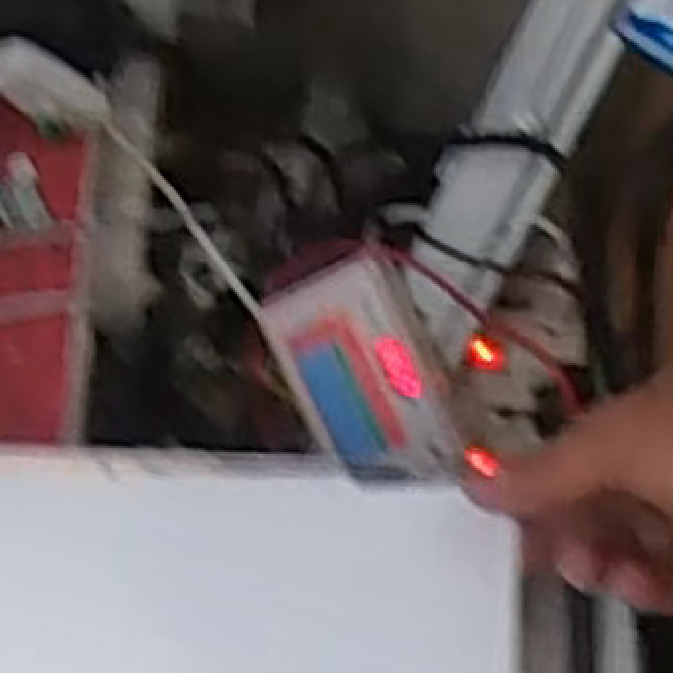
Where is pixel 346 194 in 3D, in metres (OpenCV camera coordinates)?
(0.004, -0.067, 0.700)

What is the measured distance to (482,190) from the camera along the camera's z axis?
0.667 m

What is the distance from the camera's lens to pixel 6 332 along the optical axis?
22.13 inches

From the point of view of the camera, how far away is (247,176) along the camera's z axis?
2.450 ft

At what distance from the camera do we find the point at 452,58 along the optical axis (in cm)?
90.7

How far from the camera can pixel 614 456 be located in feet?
1.403

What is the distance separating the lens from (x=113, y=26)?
23.70 inches

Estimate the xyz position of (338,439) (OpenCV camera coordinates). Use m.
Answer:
(0.001, 0.046, 0.654)

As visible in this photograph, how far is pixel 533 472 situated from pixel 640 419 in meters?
0.039

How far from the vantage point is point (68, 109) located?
1.901ft

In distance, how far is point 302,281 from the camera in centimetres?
65.1

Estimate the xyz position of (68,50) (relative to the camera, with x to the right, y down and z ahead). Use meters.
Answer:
(-0.108, -0.114, 0.580)

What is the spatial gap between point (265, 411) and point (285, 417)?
1.0 centimetres

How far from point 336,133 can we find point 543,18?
11.5cm

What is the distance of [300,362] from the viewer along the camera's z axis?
65.4cm

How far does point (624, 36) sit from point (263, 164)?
21.9 centimetres
